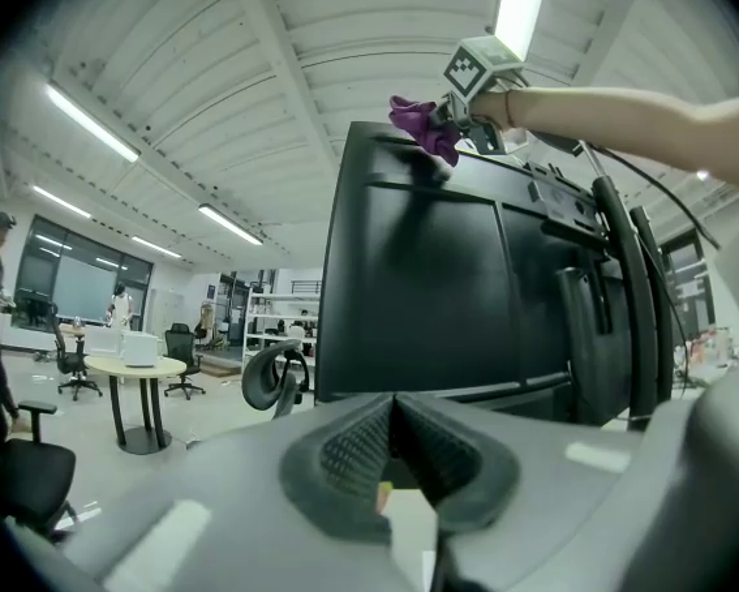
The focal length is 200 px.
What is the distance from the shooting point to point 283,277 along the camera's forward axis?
406.4 centimetres

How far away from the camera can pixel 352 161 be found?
334 mm

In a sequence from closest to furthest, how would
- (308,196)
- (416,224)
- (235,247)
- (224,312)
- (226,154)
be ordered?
(416,224) < (226,154) < (308,196) < (235,247) < (224,312)

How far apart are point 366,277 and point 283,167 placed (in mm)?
2252

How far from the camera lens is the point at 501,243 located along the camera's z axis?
0.938 feet

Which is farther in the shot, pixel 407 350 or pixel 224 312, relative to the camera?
pixel 224 312

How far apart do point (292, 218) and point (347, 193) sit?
2.837 meters

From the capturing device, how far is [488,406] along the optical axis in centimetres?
21.2

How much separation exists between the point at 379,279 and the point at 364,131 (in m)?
0.362

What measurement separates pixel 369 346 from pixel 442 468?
189mm

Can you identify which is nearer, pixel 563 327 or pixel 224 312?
pixel 563 327

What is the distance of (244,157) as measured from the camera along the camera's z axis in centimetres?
164.2

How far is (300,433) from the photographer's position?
0.065 metres

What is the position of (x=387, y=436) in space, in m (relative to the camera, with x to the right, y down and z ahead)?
(0.009, 0.080, 0.098)

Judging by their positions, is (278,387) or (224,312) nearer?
(278,387)

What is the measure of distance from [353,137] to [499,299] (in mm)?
438

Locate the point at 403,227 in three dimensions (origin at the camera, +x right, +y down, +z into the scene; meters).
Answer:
(0.051, -0.105, 0.288)

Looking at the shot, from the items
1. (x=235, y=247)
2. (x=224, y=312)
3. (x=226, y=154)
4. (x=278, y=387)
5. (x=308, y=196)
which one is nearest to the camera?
(x=278, y=387)

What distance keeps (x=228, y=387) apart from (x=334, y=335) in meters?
3.406

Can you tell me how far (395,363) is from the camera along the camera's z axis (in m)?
0.244

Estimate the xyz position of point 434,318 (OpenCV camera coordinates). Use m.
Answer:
(0.088, 0.031, 0.257)

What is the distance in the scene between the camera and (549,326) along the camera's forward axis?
9.93 inches

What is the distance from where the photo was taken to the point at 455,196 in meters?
0.306
